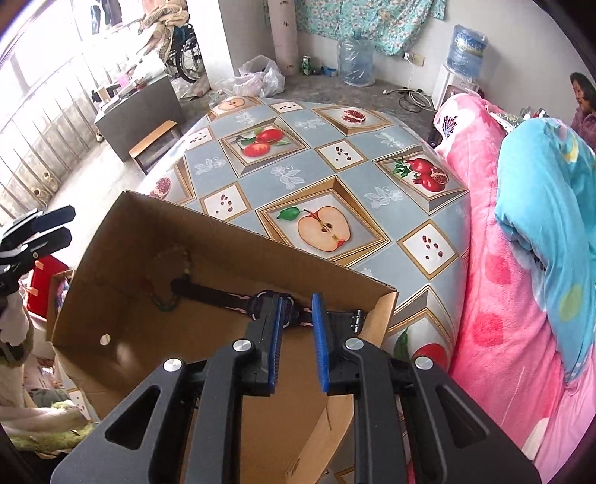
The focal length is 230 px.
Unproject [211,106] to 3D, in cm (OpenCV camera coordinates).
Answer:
(-57.7, -96.7, 129.7)

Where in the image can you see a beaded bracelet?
[171, 276]

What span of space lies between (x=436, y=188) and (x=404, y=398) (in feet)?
1.120

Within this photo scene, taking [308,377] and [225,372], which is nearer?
[225,372]

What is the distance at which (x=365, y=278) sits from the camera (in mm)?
149

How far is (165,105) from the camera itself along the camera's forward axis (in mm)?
1068

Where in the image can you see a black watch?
(257, 303)

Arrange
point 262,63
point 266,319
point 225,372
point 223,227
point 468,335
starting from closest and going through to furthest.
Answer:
point 225,372 → point 266,319 → point 223,227 → point 468,335 → point 262,63

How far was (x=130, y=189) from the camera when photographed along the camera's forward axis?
1.046m

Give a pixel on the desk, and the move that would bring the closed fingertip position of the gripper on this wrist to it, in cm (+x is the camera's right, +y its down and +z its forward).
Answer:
[335, 156], offset (6.6, -18.5, 22.8)

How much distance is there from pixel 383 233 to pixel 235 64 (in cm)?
170.4

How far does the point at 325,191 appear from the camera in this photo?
1.069 feet

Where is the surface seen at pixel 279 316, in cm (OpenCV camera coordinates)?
(-0.7, 3.2, 10.0)

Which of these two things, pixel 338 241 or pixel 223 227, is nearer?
pixel 223 227

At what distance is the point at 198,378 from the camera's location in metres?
0.064

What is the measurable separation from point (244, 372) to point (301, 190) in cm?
29.1

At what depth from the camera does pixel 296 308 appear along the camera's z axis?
238 mm

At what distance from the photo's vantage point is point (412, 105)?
4.100ft

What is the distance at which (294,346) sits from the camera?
0.234 metres

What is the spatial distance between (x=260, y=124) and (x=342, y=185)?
0.754 feet
